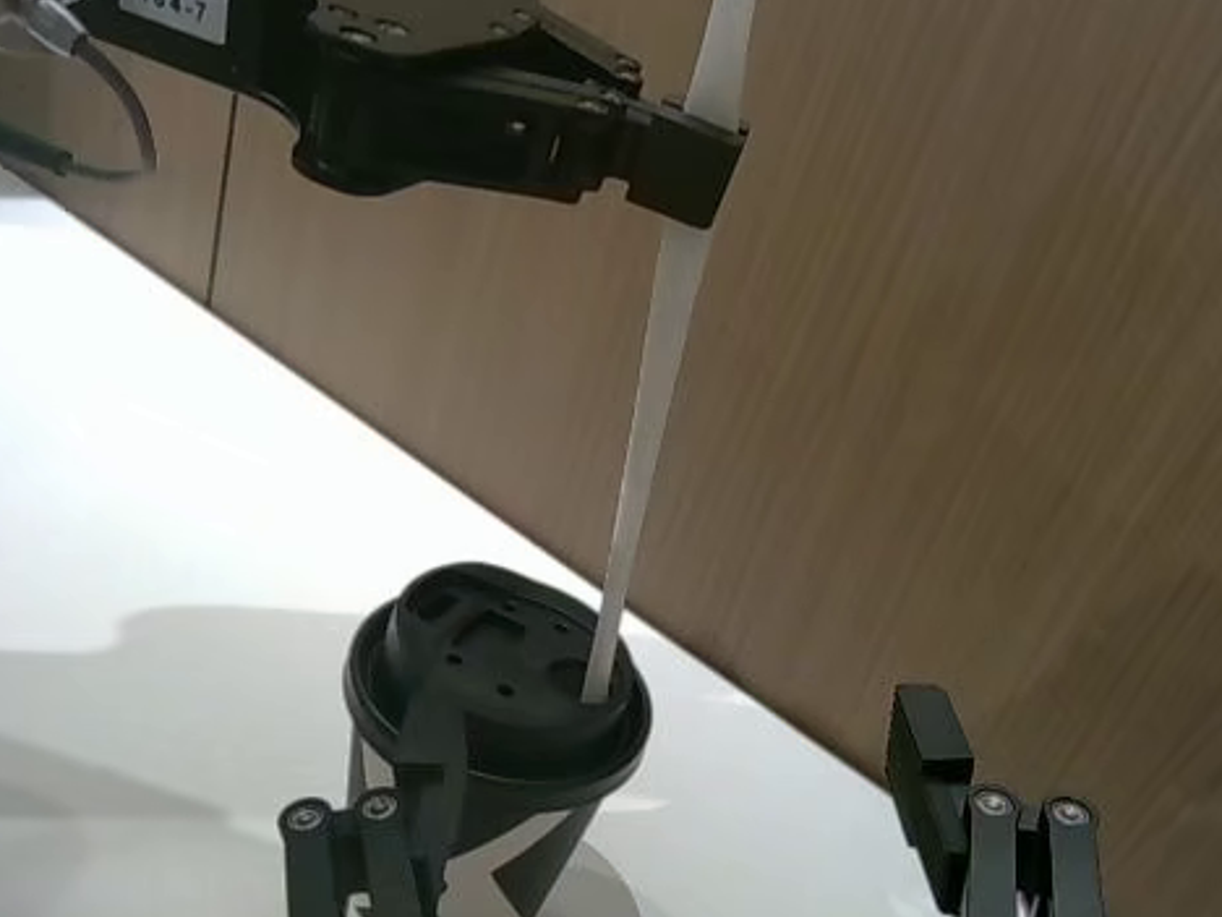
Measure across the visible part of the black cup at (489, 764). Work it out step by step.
Real size ≈ 8.1 cm
Endpoints: (345, 667), (583, 828)
Size in the image = √((583 − 345)² + (828 − 667)²) = 287 px
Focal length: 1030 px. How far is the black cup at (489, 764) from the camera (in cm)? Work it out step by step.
Distance = focal length × real size ÷ size in the image = 1030 × 8.1 ÷ 287 = 29.1 cm
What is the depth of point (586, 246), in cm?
50.5
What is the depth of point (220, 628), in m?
0.426
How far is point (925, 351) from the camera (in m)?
0.413
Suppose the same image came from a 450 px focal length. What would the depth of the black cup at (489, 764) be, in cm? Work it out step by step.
Distance = focal length × real size ÷ size in the image = 450 × 8.1 ÷ 287 = 12.7 cm
